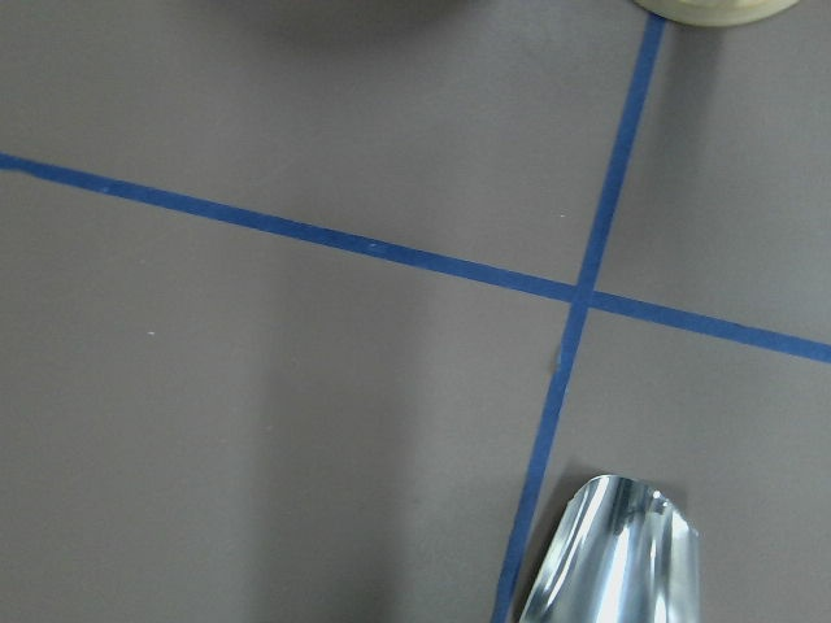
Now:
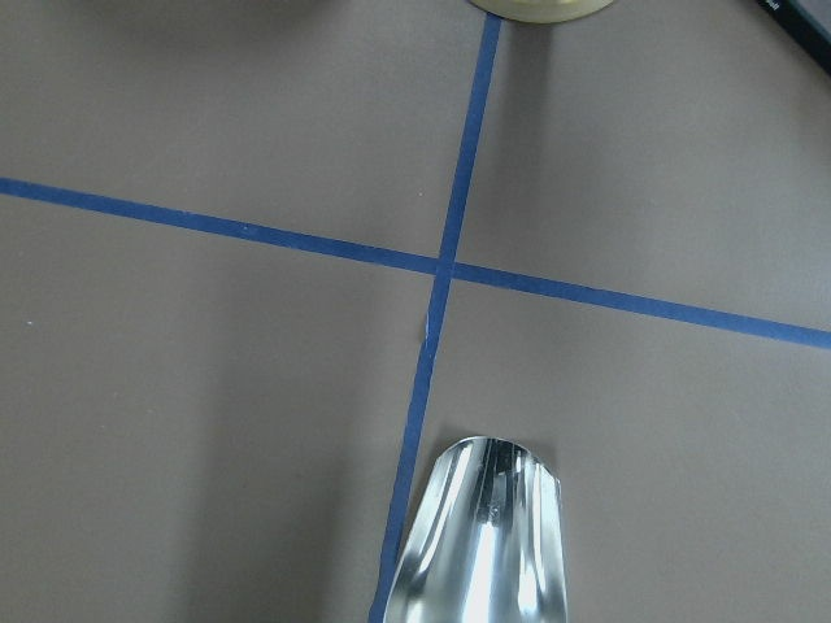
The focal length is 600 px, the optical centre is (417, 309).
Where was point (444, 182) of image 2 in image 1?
[588, 203]
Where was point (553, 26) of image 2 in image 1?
[725, 30]
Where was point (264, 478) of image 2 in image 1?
[384, 499]
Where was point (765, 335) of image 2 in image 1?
out of view
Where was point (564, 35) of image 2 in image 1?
[736, 41]
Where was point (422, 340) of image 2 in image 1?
[553, 371]
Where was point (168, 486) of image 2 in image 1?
[288, 500]
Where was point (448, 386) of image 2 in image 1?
[578, 420]
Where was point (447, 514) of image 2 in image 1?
[576, 551]
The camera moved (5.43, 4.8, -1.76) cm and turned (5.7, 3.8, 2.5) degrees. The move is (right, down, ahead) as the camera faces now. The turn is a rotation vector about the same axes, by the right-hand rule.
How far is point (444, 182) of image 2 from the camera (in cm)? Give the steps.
In image 1: (588, 203)
Lens distortion: small
Corrected for the turn = (588, 203) rotated by (-5.7, -3.8, -2.5) degrees = (540, 259)
Parallax in x = 540 − 444 = 96 px
Pixels from centre = 540 − 417 = 123 px
Depth = (focal length × move right − pixels from centre × move ahead) / parallax = (600 × 5.43 − 123 × (-1.76)) / 96 = (3258 − (-216.48)) / 96 = 3474.48 / 96 = 36.2 cm
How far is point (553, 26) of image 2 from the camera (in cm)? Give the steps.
In image 1: (725, 30)
Lens distortion: small
Corrected for the turn = (725, 30) rotated by (-5.7, -3.8, -2.5) degrees = (655, 95)
Parallax in x = 655 − 553 = 102 px
Pixels from centre = 655 − 417 = 238 px
Depth = (focal length × move right − pixels from centre × move ahead) / parallax = (600 × 5.43 − 238 × (-1.76)) / 102 = (3258 − (-418.88)) / 102 = 3676.88 / 102 = 36.0 cm
